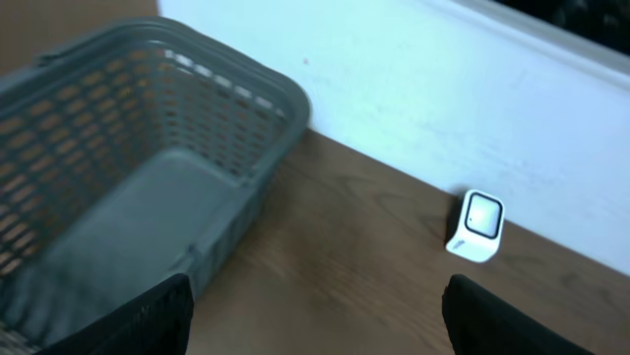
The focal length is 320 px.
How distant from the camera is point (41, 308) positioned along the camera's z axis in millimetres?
453

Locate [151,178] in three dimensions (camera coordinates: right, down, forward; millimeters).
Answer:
(-317, 3, 606)

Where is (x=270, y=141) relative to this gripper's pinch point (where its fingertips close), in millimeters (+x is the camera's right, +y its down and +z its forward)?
(-73, -89, 401)

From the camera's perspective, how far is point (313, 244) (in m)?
0.612

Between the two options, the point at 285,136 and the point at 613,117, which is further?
the point at 613,117

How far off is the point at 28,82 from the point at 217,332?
41.0 centimetres

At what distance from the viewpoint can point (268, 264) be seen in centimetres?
57.1

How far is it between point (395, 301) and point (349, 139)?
1.201ft

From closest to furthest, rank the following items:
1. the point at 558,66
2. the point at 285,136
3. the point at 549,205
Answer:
the point at 285,136
the point at 558,66
the point at 549,205

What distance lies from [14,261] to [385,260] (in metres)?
0.591

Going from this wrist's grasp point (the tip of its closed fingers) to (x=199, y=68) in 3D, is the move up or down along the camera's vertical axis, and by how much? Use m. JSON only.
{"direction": "up", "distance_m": 0.194}

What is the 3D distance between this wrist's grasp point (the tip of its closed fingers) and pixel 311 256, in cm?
51.5

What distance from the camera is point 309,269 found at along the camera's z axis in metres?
0.582

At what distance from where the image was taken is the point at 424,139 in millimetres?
677

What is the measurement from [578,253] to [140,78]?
0.976m

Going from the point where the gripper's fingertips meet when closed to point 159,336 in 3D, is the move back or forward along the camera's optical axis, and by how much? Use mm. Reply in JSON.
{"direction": "back", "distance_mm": 17}

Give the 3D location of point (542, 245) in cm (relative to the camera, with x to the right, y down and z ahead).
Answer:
(52.1, 15.6, 73.2)

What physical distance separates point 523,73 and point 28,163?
2.367 feet

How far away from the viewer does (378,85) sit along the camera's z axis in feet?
2.057

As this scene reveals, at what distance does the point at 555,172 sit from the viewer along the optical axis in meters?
0.617

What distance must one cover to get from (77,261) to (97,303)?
79 millimetres

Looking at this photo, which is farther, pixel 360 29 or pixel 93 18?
pixel 93 18

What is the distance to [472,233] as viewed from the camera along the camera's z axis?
62.6 centimetres

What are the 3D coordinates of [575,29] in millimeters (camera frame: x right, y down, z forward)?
(388, -223, 477)

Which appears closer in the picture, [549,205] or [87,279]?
[87,279]

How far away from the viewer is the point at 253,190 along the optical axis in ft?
1.106

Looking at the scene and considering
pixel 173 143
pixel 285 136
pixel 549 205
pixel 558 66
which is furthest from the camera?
pixel 549 205
